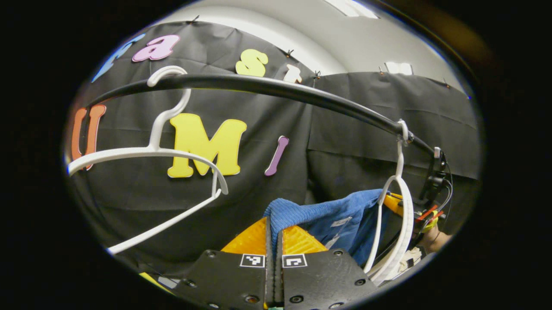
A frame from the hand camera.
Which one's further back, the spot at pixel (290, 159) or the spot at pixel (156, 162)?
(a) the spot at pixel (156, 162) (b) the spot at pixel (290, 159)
b
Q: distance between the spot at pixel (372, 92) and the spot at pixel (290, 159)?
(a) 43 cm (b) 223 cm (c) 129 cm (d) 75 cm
d
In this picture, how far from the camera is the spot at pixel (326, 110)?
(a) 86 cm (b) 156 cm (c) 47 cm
a
